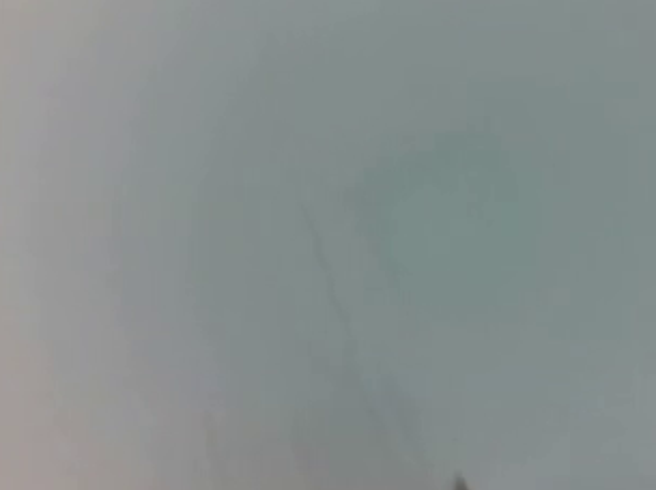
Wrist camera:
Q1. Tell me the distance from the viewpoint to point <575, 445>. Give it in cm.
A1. 65.8

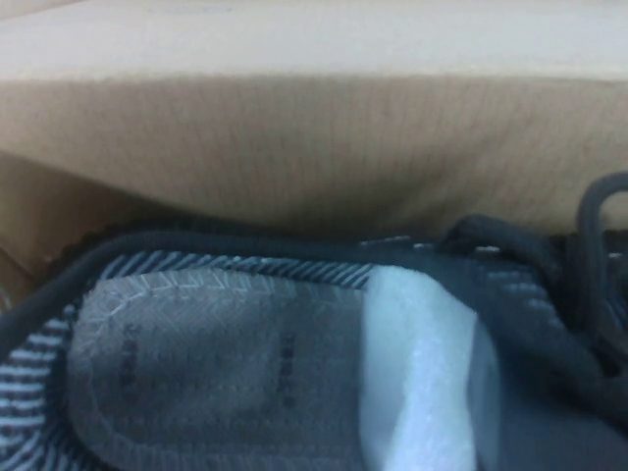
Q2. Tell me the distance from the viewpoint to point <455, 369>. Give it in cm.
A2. 14.7

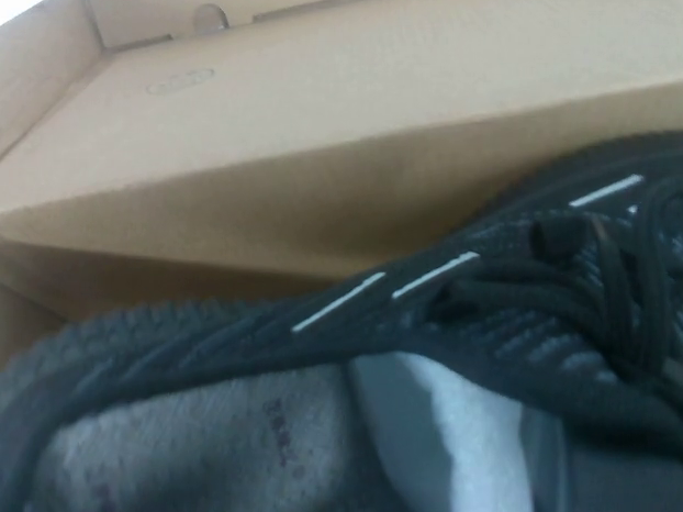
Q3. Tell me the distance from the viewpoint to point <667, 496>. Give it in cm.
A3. 7.0

